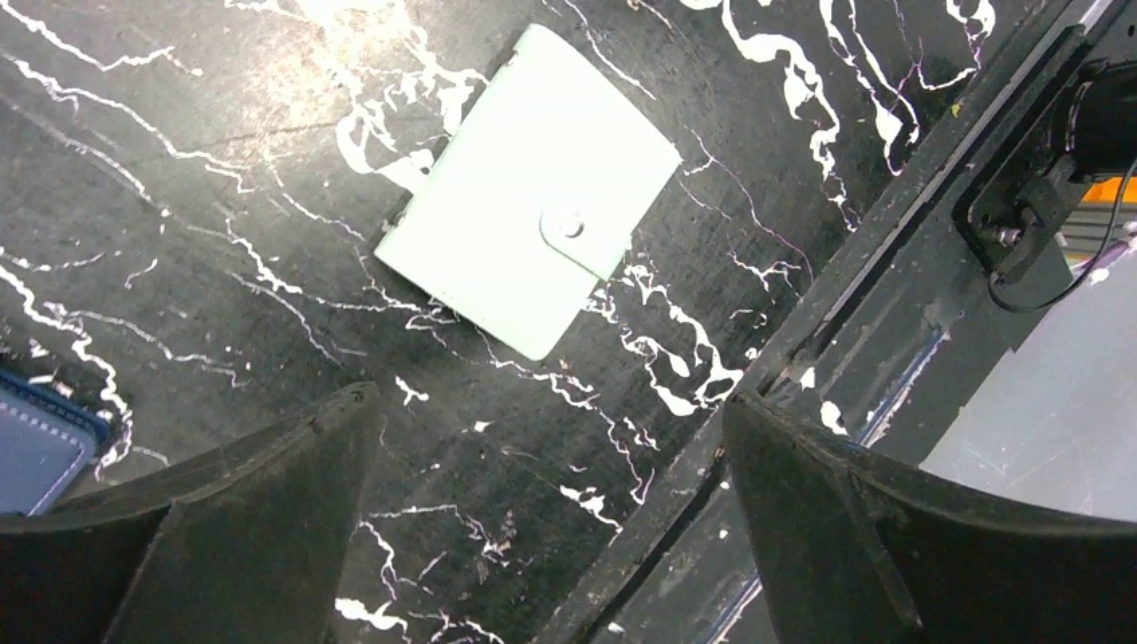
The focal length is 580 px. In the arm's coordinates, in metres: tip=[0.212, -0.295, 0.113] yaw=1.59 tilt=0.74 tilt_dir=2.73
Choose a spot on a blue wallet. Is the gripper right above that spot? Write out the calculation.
Blue wallet: pixel (52, 435)
Spot straight below the gripper: (477, 331)
Offset right in the image ≈ -0.137 m
Offset up in the image ≈ -0.024 m
Image right, in the arm's axes = (cos(yaw), sin(yaw)) = (cos(1.59), sin(1.59)) = (-0.019, 1.000)
Image up, in the arm's axes = (-sin(yaw), cos(yaw)) = (-1.000, -0.019)
Move = offset right * image right + offset up * image up = -0.137 * (-0.019, 1.000) + (-0.024) * (-1.000, -0.019) = (0.027, -0.137) m
Goal = tip + move = (0.212, -0.295) + (0.027, -0.137) = (0.239, -0.432) m
Length of the move = sqrt(0.027^2 + (-0.137)^2) = 0.140 m
Lined up (within 0.02 m)? 0.140 >= 0.02, so no
